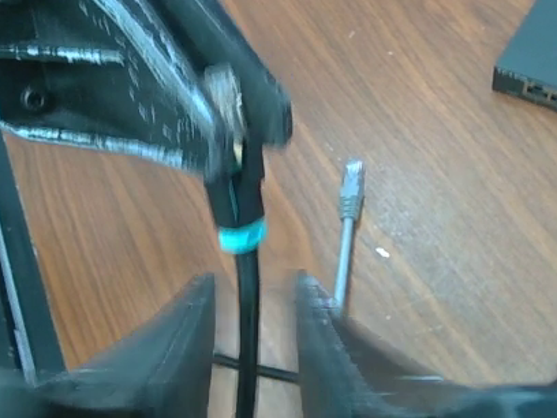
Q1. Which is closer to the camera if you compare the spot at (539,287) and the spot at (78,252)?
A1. The closer one is the spot at (539,287).

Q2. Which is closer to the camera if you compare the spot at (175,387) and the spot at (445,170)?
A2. The closer one is the spot at (175,387).

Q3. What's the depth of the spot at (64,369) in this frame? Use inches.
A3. About 14.4 inches from the camera.

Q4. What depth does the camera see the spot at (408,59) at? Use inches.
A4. Depth: 15.1 inches.

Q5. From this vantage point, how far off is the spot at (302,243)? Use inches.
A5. Roughly 13.9 inches.

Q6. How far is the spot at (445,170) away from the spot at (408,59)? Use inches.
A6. Around 3.6 inches, point to point.

